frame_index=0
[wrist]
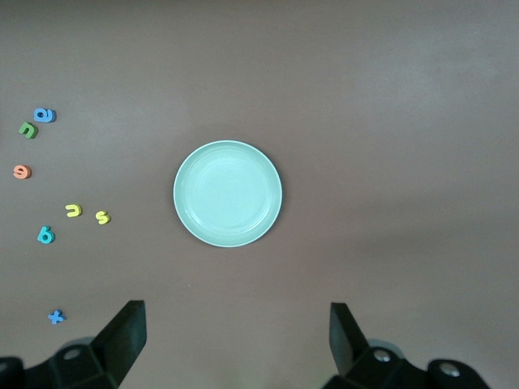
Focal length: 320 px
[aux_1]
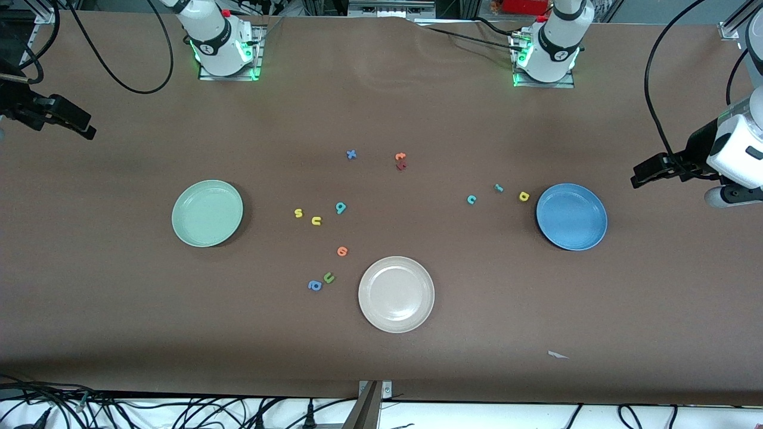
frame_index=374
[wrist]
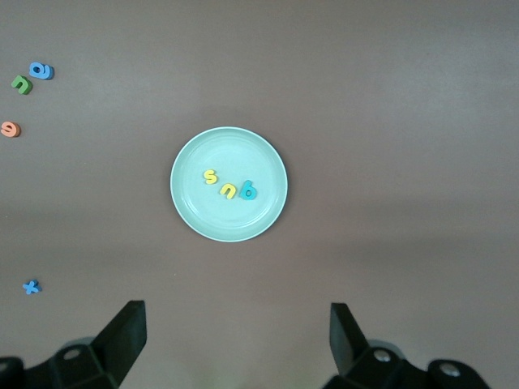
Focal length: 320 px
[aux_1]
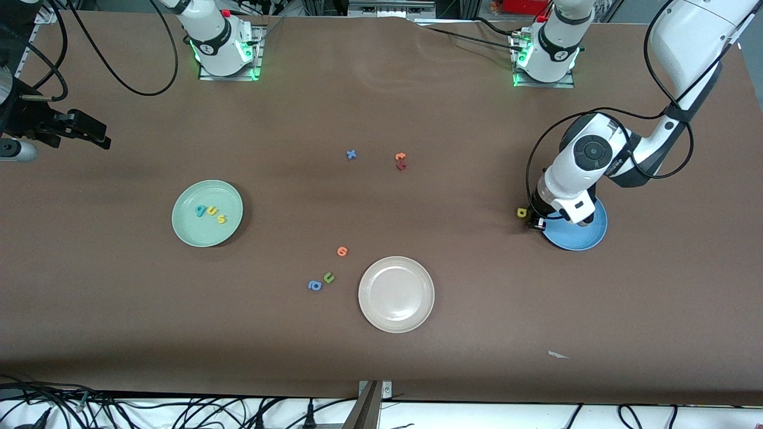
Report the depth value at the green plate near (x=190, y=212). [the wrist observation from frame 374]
roughly 558 mm

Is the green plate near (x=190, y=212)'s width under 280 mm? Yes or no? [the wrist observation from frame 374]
yes

